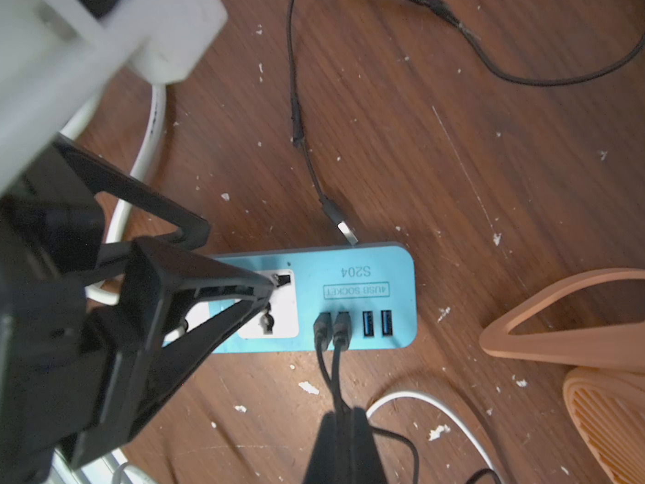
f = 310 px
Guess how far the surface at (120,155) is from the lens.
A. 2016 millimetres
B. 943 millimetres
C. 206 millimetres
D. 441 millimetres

C.

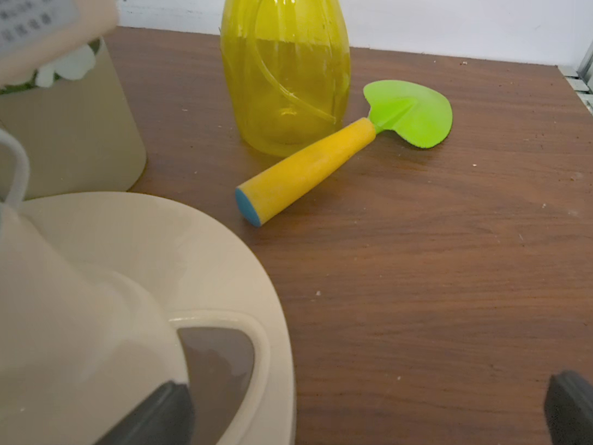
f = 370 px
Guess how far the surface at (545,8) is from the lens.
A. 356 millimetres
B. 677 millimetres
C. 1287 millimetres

A.

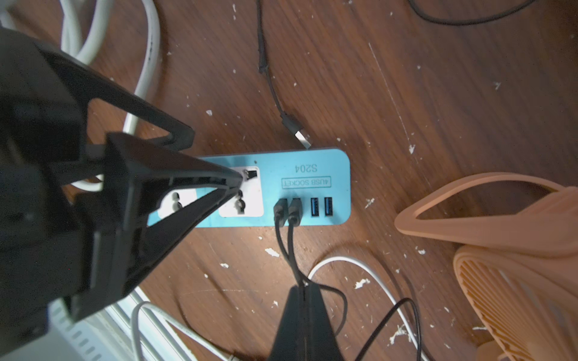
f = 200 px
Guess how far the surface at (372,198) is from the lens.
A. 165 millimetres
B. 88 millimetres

A.

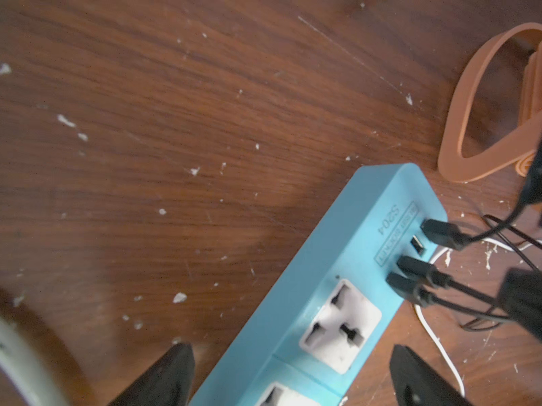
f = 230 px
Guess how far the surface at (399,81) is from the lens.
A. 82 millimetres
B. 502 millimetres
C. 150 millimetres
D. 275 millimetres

C.

